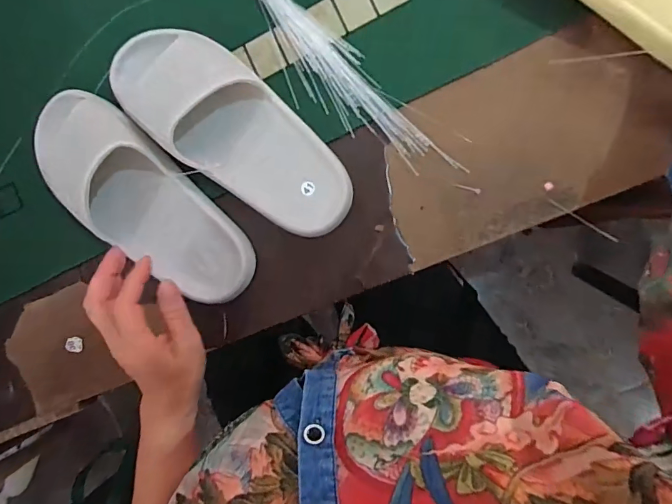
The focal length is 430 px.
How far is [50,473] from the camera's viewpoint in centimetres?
97.8

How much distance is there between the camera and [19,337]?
431 mm

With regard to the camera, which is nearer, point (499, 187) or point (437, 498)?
point (437, 498)

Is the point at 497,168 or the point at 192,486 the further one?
the point at 497,168

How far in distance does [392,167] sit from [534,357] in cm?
67.8

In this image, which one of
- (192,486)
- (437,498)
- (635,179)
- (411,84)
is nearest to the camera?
(437,498)

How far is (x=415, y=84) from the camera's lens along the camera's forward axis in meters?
0.423

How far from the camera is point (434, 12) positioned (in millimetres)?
401

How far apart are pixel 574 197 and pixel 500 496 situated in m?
0.272

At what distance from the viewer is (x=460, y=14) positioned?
0.400 metres

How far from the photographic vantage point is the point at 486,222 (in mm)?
396

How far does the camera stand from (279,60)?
40.4 cm

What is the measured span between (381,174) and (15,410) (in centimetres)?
46.1

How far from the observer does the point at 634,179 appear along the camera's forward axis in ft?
1.250

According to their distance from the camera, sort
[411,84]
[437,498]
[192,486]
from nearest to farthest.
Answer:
1. [437,498]
2. [192,486]
3. [411,84]

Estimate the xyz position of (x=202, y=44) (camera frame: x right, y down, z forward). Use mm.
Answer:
(-118, -183, 368)

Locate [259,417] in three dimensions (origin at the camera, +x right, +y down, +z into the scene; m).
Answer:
(-0.053, 0.114, 0.295)

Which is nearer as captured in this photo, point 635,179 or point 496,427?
point 496,427

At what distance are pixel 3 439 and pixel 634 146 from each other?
679 mm

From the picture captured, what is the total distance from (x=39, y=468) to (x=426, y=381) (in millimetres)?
1115

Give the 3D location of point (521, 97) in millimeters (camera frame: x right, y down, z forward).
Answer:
(155, -130, 381)

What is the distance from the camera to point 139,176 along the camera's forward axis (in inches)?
15.83

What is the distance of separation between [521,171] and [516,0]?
14.8cm
